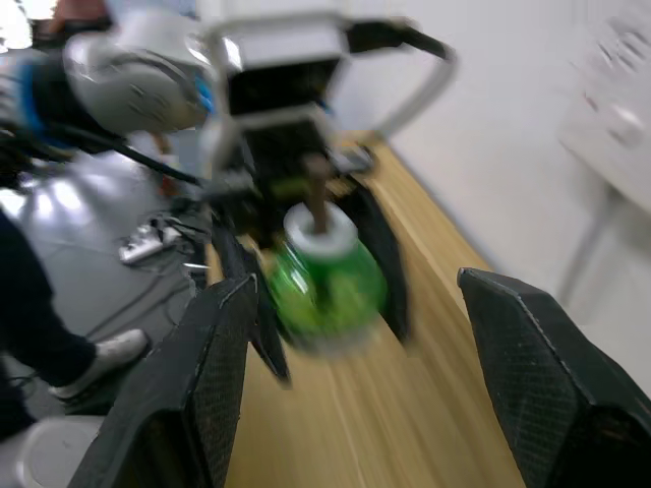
please estimate depth for the spot at pixel 229,44
I need it in centimeters.
12.2 centimetres
So how far away from us is the spot at pixel 353,378 in this picture, in centimeters?
34.4 centimetres
depth of the spot at pixel 427,229
I need it in centimeters.
47.0 centimetres
Determine whether the spot at pixel 230,309 is positioned farther from the camera than the spot at pixel 594,75. Answer yes or no.
no
Which has more distance from the camera: the spot at pixel 518,316 or the spot at pixel 400,273?
the spot at pixel 400,273
Between the spot at pixel 427,229 and the spot at pixel 400,273, how far is it, in centimeters?
32.6 centimetres
How distant is the spot at pixel 229,44 from the spot at pixel 230,309, in centimeters?
8.6 centimetres
